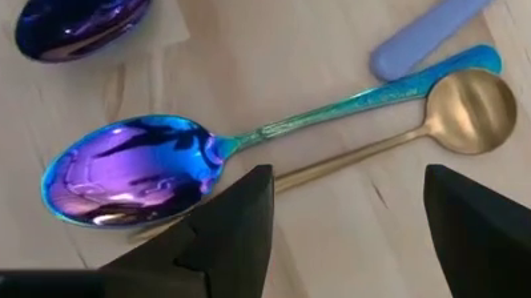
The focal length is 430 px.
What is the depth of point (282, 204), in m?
0.19
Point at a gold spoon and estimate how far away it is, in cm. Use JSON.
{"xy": [470, 119], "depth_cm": 19.3}
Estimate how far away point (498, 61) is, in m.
0.21
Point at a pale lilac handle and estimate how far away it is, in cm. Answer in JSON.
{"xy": [419, 37], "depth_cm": 20.7}
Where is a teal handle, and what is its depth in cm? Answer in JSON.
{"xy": [479, 57], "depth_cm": 21.2}
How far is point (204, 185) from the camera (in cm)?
17.1
